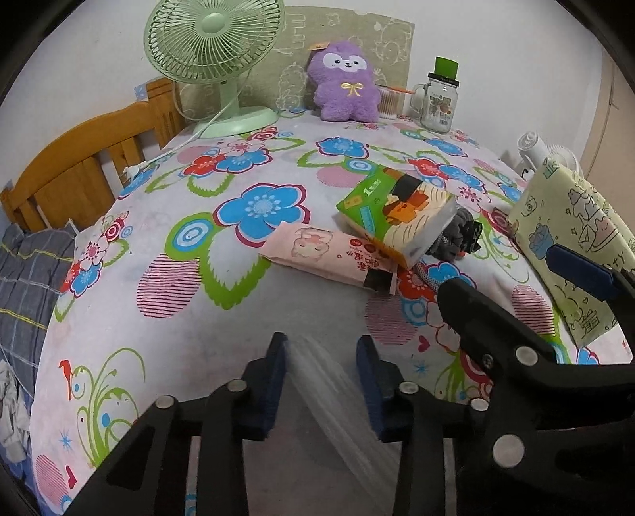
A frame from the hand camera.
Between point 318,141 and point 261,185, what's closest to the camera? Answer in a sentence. Checking point 318,141 against point 261,185, the one with less depth is point 261,185.
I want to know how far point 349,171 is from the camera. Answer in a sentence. The camera is separated from point 349,171 by 256 millimeters.
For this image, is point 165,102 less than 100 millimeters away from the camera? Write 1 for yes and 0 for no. 0
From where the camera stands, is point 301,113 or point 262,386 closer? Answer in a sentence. The nearer to the camera, of point 301,113 and point 262,386, is point 262,386.
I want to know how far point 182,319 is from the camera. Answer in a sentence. From the lens, point 182,319 is about 134 millimeters away.
